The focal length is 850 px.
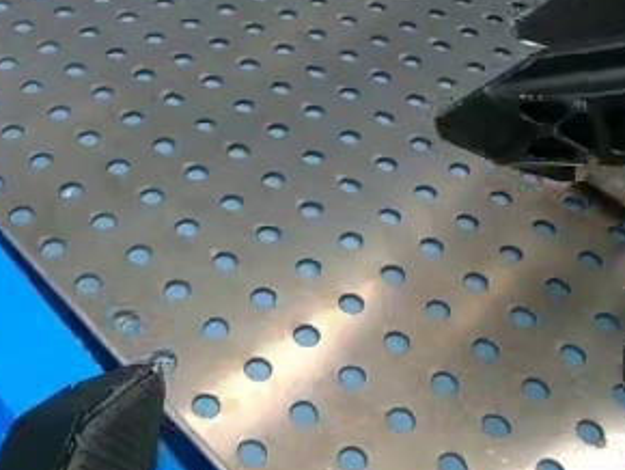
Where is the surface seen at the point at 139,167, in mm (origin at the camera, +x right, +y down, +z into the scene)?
(-49, -19, 240)

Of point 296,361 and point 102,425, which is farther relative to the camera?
point 296,361

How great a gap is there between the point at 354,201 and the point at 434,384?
2.44 inches

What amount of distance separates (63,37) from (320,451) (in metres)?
0.17

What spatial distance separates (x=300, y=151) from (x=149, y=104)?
0.05 meters

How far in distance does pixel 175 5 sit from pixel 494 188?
0.13m

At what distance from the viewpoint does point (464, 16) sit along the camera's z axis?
313mm

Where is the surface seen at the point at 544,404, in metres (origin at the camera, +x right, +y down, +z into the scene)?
(0.054, 0.040, 0.196)

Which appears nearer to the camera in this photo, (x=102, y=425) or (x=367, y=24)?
(x=102, y=425)

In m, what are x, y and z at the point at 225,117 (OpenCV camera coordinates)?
(-0.027, -0.035, 0.259)

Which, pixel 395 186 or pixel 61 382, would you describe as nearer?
pixel 61 382

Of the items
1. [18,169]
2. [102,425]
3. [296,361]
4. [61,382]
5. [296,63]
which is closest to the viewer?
[102,425]

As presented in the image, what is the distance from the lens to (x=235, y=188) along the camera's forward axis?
23.8 centimetres

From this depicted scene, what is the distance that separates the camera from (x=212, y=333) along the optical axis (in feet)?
0.67

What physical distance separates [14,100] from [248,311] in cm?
10.6

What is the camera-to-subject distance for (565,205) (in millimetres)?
247

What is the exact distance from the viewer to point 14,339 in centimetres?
12.2

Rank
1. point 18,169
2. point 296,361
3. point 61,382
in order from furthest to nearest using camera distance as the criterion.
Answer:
1. point 18,169
2. point 296,361
3. point 61,382

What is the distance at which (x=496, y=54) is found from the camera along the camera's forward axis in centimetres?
29.8

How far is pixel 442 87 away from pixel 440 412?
0.13m

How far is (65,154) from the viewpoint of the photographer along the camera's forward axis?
0.24 m

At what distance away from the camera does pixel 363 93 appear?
273 millimetres

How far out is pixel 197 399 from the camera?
0.19 m
